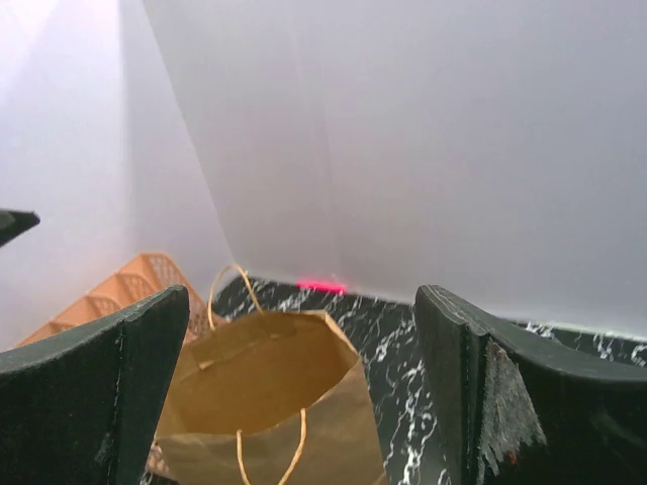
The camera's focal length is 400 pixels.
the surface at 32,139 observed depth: 776 millimetres
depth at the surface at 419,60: 741 millimetres
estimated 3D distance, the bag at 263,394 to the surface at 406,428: 275 millimetres
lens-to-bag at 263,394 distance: 623 millimetres
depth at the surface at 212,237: 1212 millimetres
